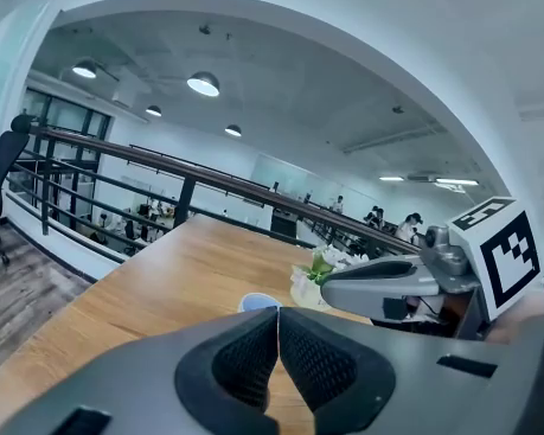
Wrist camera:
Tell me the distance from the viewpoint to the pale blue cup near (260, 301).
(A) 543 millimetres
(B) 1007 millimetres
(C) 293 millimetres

C

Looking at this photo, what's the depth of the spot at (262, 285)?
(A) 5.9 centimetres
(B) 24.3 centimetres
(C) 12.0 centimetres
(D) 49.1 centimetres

D

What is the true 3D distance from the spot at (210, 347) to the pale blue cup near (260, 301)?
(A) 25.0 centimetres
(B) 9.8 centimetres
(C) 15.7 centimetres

A

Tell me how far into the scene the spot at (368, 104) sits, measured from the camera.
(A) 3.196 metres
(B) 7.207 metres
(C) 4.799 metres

A

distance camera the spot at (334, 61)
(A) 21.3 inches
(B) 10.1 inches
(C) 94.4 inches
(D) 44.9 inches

C

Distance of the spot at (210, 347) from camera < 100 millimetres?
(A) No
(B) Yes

B

